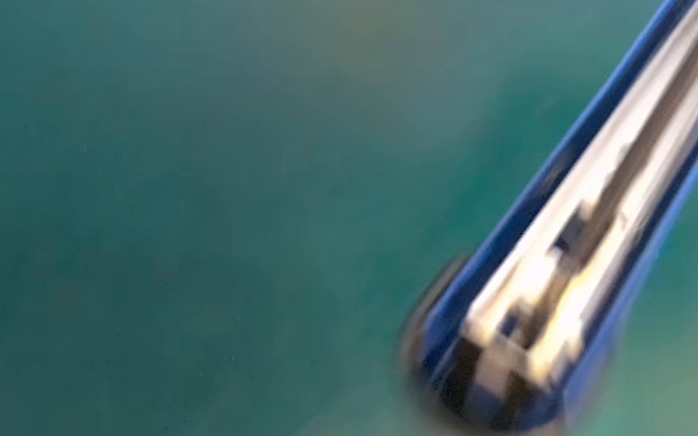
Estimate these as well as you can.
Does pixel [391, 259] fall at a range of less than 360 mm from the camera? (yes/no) yes
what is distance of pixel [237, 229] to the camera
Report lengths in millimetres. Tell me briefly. 194 mm from the camera.
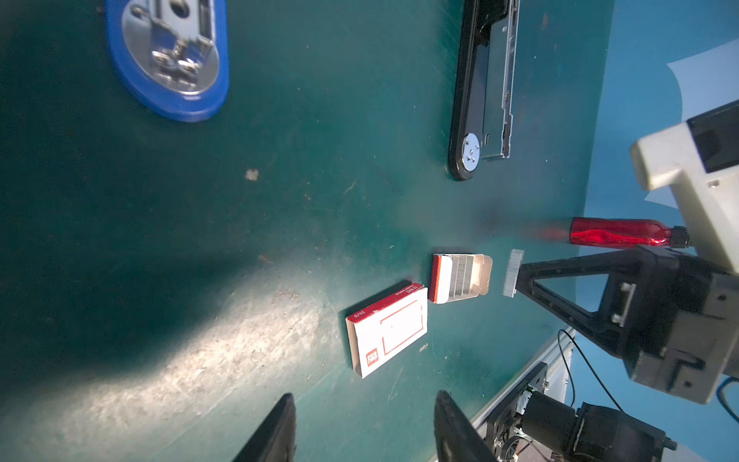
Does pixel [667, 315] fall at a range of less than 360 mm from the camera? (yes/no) yes
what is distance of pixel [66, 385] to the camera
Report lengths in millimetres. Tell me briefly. 93 mm from the camera.
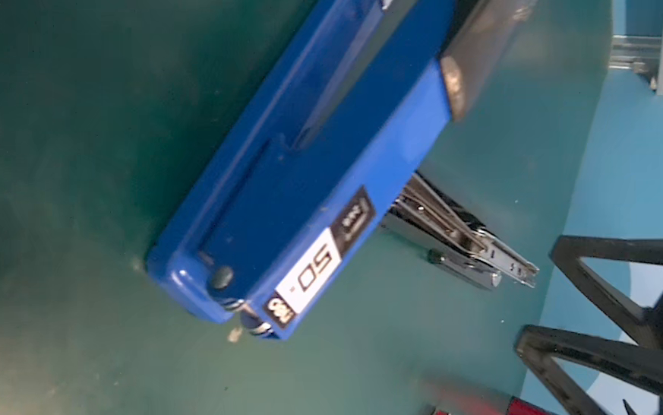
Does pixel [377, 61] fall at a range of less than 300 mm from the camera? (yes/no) yes
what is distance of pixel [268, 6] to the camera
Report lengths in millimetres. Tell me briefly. 151 mm from the camera.
